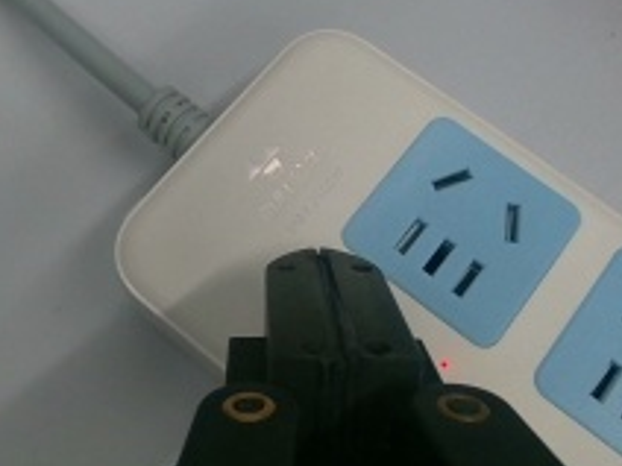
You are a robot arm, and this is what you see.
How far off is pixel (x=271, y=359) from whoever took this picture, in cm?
approx. 7.7 centimetres
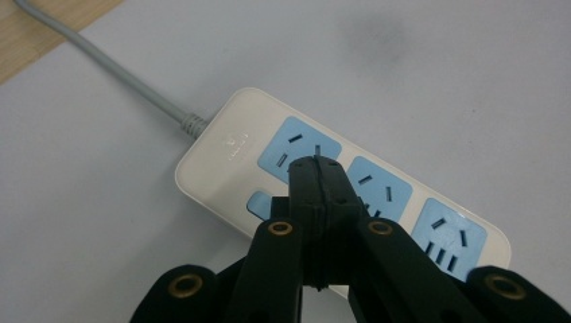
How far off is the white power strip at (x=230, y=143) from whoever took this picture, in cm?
approx. 15.3 centimetres
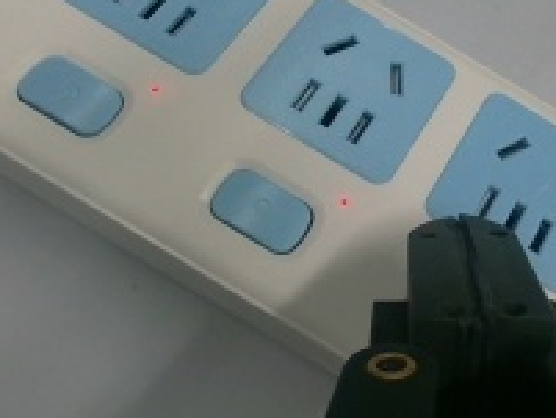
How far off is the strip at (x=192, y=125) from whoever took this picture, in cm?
approx. 12.2 centimetres
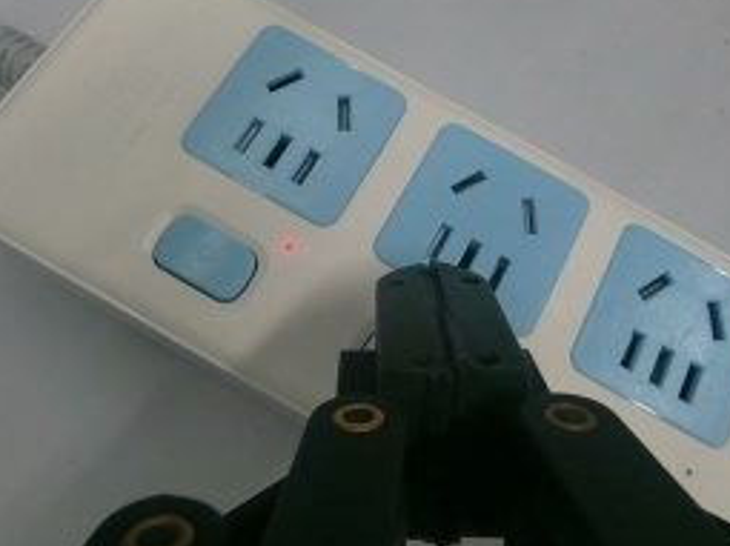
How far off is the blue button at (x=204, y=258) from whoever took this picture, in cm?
approx. 11.4 centimetres
